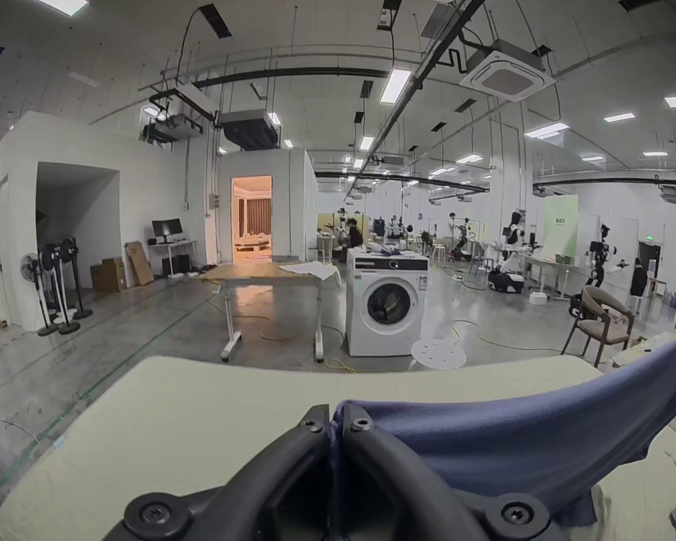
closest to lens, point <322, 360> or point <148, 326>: point <322, 360>
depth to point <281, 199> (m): 6.59
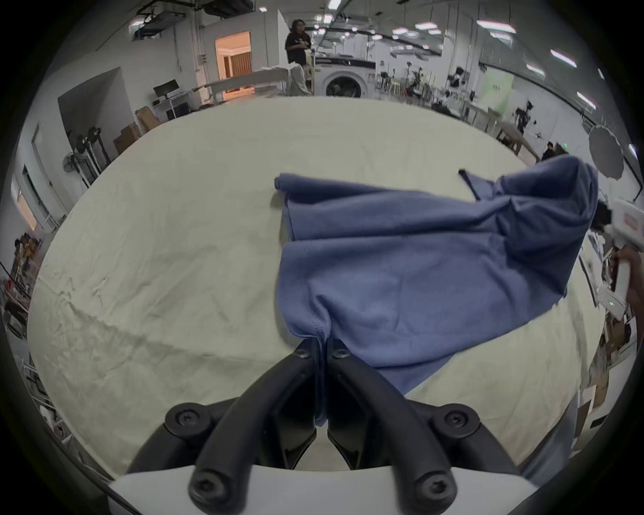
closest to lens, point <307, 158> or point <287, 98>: point <307, 158>
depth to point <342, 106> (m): 0.49
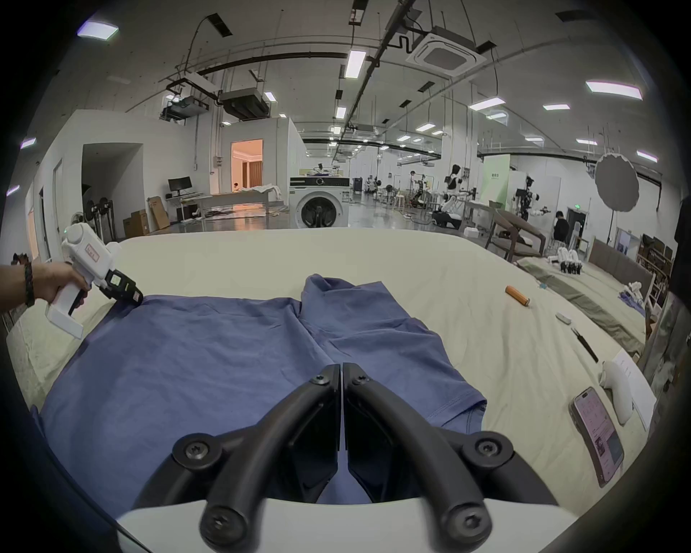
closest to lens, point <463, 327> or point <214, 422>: point <214, 422>
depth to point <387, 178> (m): 7.33
